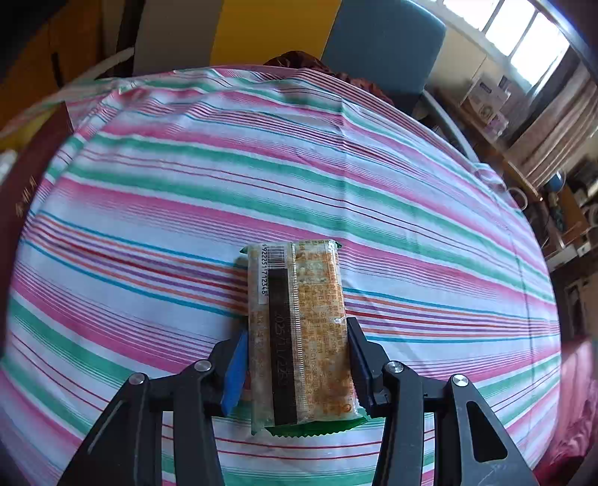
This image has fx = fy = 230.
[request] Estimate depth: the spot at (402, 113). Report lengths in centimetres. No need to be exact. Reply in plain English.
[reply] The spot at (402, 113) has a depth from the camera of 29 cm.
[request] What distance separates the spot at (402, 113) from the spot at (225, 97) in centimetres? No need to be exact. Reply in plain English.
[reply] Taking depth into account, the spot at (402, 113) and the spot at (225, 97) are 28 cm apart.
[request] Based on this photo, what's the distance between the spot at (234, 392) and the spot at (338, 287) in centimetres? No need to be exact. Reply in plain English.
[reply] The distance of the spot at (234, 392) from the spot at (338, 287) is about 7 cm.
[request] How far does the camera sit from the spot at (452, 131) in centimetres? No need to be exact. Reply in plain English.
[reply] From where the picture was taken, the spot at (452, 131) is about 44 cm away.
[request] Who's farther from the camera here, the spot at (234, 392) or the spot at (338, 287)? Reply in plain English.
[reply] Of the spot at (234, 392) and the spot at (338, 287), the one farther from the camera is the spot at (338, 287).
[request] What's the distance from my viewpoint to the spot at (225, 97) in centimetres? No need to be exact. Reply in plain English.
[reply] Seen from the camera, the spot at (225, 97) lies at a depth of 21 cm.
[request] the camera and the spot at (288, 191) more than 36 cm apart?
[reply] no
